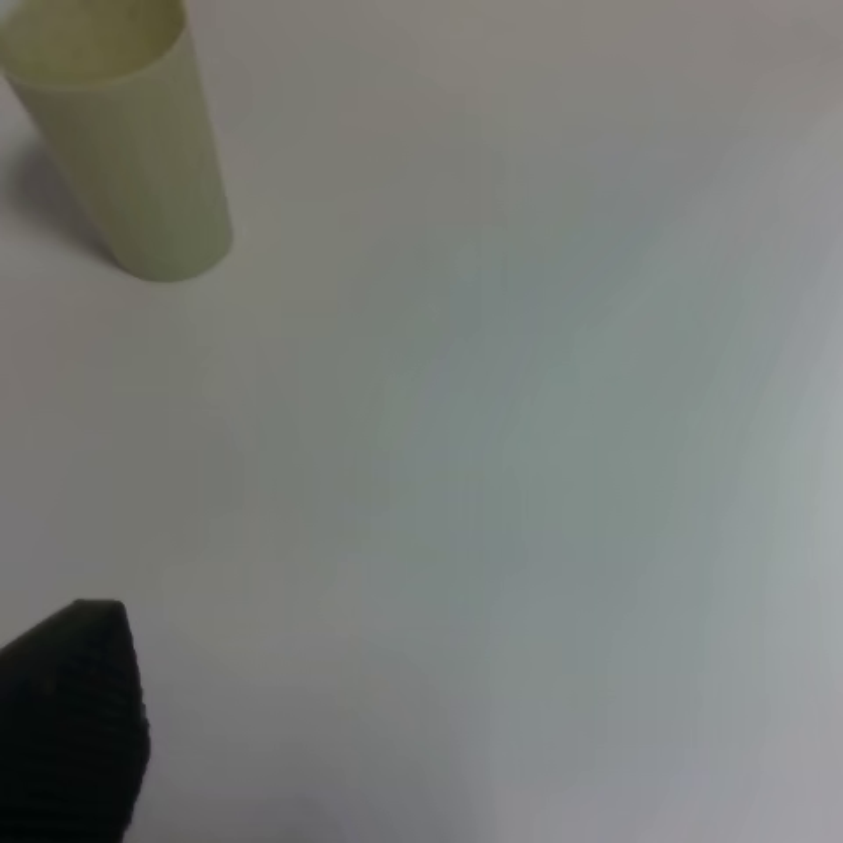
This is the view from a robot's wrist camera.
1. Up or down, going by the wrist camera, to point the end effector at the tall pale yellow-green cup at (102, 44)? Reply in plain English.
Per the wrist feed, pointing the jaws at the tall pale yellow-green cup at (102, 44) needs a move up.
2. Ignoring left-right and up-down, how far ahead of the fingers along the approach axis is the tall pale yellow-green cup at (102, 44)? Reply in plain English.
The forward offset of the tall pale yellow-green cup at (102, 44) from the gripper's fingertips along the gripper's axis is 14.1 in.
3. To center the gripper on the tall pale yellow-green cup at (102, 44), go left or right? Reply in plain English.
In the photo, the tall pale yellow-green cup at (102, 44) is found to the left of the gripper.
